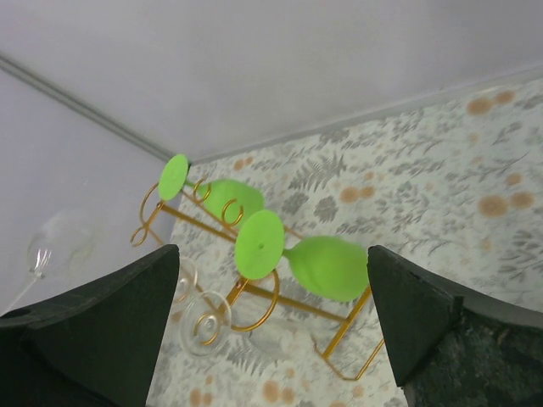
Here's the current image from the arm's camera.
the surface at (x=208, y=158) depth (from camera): 108.8 centimeters
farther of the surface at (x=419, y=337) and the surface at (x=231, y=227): the surface at (x=231, y=227)
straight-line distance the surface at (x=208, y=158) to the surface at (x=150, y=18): 51.2 centimeters
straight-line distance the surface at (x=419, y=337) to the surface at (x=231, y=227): 32.3 centimeters
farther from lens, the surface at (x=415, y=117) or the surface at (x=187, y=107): the surface at (x=187, y=107)
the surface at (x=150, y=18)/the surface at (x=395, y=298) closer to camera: the surface at (x=395, y=298)
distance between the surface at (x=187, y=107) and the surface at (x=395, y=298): 84.5 centimeters
